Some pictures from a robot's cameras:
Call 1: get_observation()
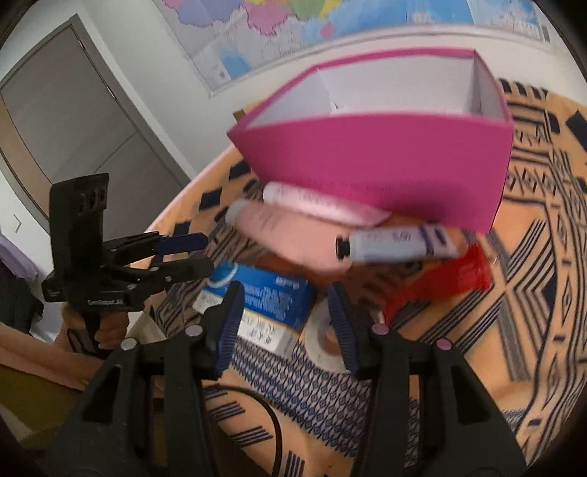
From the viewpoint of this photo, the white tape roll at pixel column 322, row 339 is 14.9 centimeters away.
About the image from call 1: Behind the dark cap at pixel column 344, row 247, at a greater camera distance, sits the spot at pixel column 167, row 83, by 57.5 centimeters.
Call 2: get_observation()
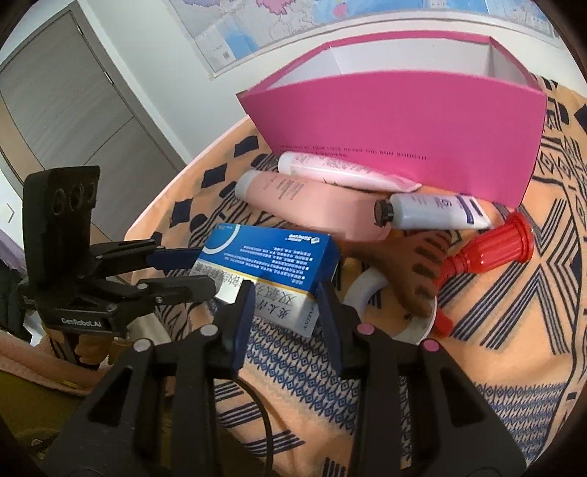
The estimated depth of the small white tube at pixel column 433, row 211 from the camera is 12.2 centimeters.
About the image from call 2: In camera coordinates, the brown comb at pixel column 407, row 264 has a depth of 10.6 centimeters.
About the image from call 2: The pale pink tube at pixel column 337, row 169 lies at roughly 18.8 centimeters from the camera.
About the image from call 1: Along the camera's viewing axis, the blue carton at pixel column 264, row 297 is 17.3 centimeters out.
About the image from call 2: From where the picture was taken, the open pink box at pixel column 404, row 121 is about 13.6 centimeters away.
